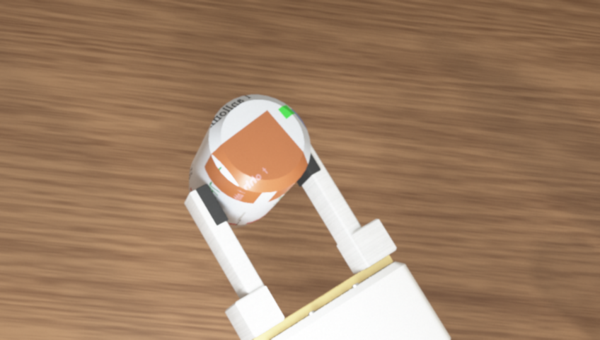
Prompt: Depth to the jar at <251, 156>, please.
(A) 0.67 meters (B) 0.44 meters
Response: (B)

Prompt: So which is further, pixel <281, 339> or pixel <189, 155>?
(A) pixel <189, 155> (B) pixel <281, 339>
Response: (A)

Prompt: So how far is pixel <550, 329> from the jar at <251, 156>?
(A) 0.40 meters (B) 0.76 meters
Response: (A)

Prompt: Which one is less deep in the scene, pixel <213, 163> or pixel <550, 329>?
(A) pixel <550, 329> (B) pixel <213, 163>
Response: (B)

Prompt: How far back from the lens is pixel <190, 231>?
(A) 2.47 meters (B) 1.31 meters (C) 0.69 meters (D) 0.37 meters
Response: (C)

